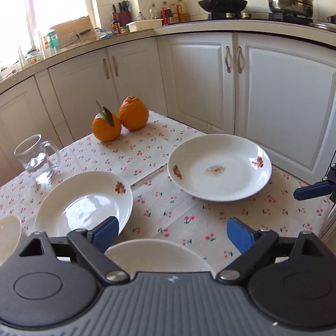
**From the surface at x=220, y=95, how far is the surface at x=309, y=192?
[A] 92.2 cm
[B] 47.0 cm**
A

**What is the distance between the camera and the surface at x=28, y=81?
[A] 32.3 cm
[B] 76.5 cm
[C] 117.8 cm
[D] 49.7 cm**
B

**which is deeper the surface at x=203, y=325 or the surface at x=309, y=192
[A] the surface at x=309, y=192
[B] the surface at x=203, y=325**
A

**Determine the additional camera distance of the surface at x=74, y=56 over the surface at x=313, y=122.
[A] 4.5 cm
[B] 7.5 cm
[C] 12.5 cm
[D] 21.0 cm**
D

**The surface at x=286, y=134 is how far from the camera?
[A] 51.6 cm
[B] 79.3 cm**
B

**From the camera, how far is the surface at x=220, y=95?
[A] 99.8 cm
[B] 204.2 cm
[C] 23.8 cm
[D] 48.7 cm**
A

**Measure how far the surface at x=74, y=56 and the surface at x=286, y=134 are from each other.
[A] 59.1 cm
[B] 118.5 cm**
B

